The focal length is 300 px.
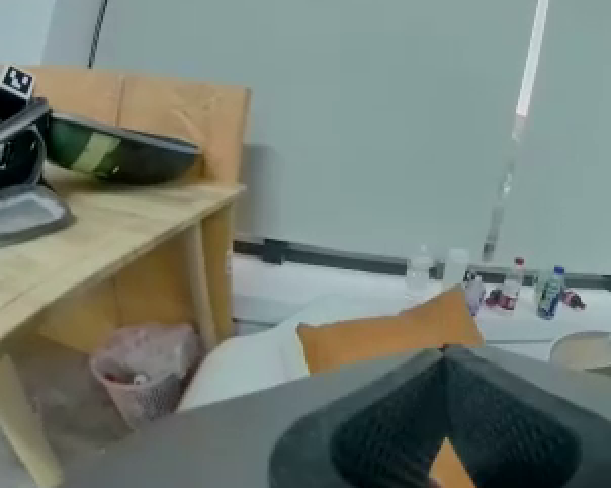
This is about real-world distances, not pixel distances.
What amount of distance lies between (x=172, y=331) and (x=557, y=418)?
1002 millimetres

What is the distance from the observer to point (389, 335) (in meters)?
0.582

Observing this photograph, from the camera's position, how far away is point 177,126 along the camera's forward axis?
908 millimetres

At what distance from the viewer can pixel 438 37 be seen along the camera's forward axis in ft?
2.802

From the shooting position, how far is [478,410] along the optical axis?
79 millimetres

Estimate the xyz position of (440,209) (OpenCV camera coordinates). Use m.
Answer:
(0.488, -0.124, 1.053)

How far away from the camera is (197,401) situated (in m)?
0.589

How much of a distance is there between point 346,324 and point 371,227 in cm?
57.4

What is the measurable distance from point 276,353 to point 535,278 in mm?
1095

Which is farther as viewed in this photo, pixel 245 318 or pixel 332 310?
pixel 245 318

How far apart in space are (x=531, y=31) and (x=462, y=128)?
19.48 inches

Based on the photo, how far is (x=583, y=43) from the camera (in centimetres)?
69.7

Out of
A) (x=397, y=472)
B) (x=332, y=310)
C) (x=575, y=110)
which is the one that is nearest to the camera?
(x=397, y=472)

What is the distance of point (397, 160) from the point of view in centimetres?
102.9

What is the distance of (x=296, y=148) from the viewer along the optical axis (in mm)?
1096

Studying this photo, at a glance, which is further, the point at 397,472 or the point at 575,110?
the point at 575,110

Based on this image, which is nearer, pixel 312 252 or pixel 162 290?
pixel 162 290

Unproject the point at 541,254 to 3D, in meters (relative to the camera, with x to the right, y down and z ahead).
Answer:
(0.965, 0.071, 1.023)

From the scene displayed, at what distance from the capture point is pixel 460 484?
40.1 cm

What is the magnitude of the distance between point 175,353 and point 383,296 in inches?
26.50

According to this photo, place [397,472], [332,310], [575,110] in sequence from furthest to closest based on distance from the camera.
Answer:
[575,110] → [332,310] → [397,472]

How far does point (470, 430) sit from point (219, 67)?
4.114 feet

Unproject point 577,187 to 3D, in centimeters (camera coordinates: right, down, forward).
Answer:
(109.1, -21.7, 89.4)
